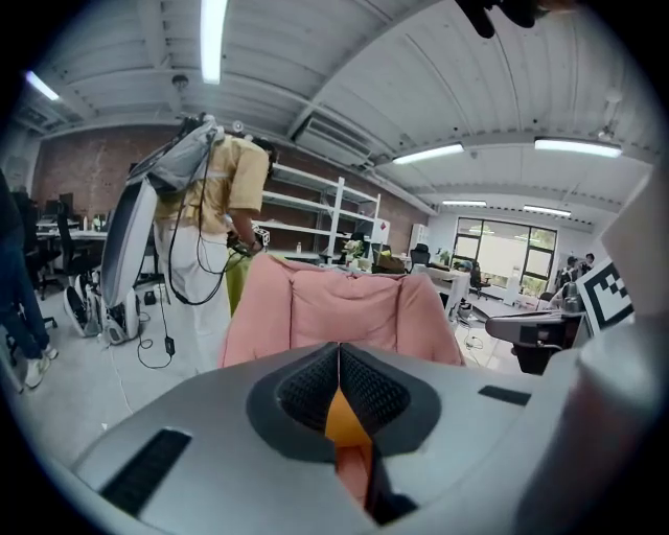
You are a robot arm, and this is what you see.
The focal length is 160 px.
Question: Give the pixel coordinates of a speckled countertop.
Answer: not in the image

Question: Which has the lower depth value, the spot at pixel (253, 291) or the spot at pixel (299, 249)?
Answer: the spot at pixel (253, 291)

